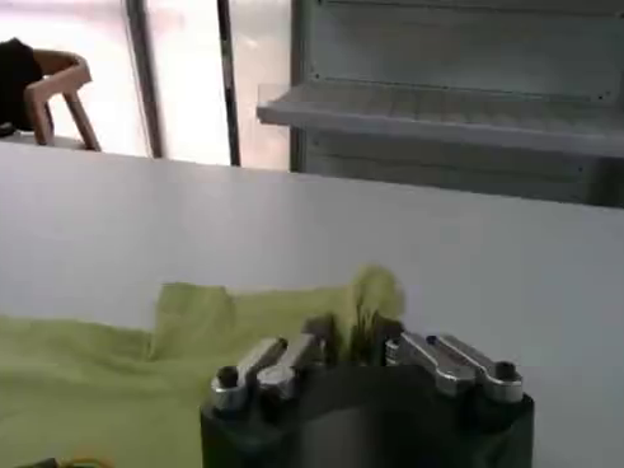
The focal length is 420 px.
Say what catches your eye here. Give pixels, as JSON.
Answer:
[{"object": "T-shirt", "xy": [73, 383]}, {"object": "shirt", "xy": [370, 307]}]

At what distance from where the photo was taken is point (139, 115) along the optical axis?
1.835 metres

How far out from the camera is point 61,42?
1.744m

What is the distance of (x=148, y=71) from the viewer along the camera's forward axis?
1.707m

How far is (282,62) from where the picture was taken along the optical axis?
4.036 feet

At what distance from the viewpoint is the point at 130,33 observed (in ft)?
5.348

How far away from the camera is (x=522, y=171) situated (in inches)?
48.74

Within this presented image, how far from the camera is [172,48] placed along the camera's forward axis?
1637 mm

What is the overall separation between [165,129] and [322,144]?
806 mm

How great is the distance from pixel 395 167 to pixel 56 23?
4.774 feet

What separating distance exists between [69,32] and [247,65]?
94.5 centimetres

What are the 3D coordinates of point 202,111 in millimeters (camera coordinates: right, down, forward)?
(-435, -490, 1730)

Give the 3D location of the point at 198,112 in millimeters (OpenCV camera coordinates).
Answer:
(-452, -487, 1740)

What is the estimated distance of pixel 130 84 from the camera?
1.779 metres

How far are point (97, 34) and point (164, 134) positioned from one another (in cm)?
43.1
